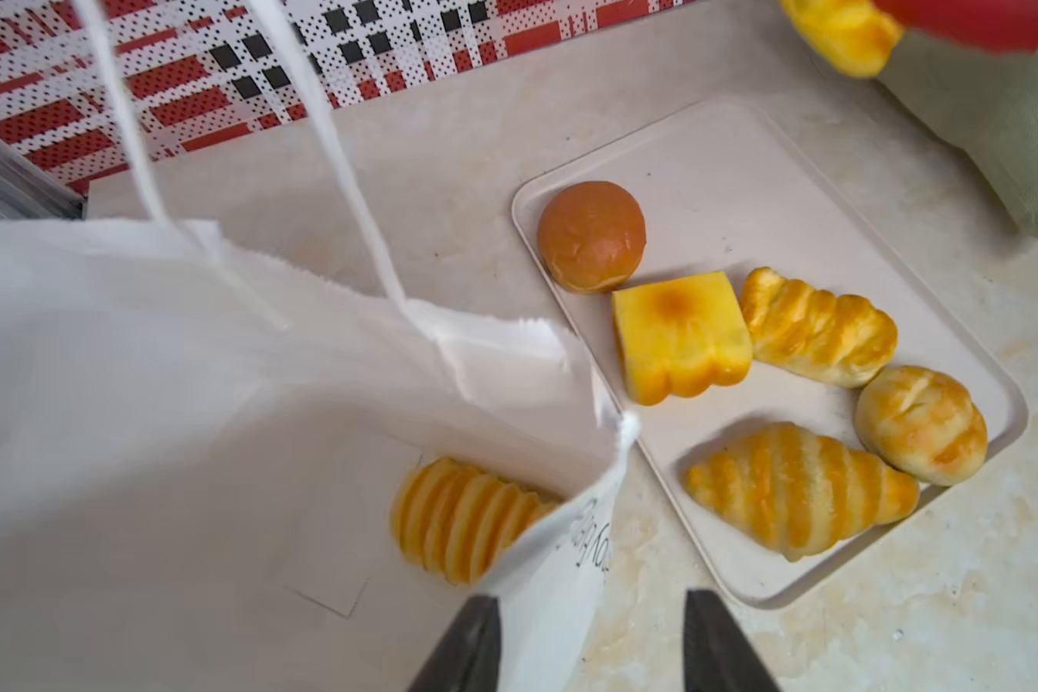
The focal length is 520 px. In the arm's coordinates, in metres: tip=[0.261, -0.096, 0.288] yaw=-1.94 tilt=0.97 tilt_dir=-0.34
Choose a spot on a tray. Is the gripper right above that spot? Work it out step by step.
Tray: pixel (742, 208)
Going straight down, the gripper lands at: (602, 627)
Error right in the image ≈ 0.134 m
Error up in the image ≈ 0.318 m
Image right, in the arm's axes = (cos(yaw), sin(yaw)) = (cos(-1.94), sin(-1.94)) = (-0.361, -0.933)
Image up, in the arm's axes = (-sin(yaw), cos(yaw)) = (0.933, -0.361)
Move = error right × image right + error up × image up = 0.134 × (-0.361, -0.933) + 0.318 × (0.933, -0.361) = (0.248, -0.240) m
Goal = tip + move = (0.261, -0.096) + (0.248, -0.240) = (0.509, -0.336) m
Length of the move = √(0.248² + (-0.240)²) = 0.345 m
Lined up (within 0.02 m)? 0.345 ≥ 0.02, so no
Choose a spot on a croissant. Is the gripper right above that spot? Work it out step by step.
Croissant: pixel (788, 485)
Going straight down, the gripper lands at: (602, 627)
Error right in the image ≈ 0.119 m
Error up in the image ≈ 0.073 m
Image right, in the arm's axes = (cos(yaw), sin(yaw)) = (cos(-1.94), sin(-1.94)) = (-0.361, -0.933)
Image up, in the arm's axes = (-sin(yaw), cos(yaw)) = (0.933, -0.361)
Move = error right × image right + error up × image up = 0.119 × (-0.361, -0.933) + 0.073 × (0.933, -0.361) = (0.025, -0.137) m
Goal = tip + move = (0.261, -0.096) + (0.025, -0.137) = (0.286, -0.233) m
Length of the move = √(0.025² + (-0.137)²) = 0.139 m
Lined up (within 0.02 m)? 0.139 ≥ 0.02, so no
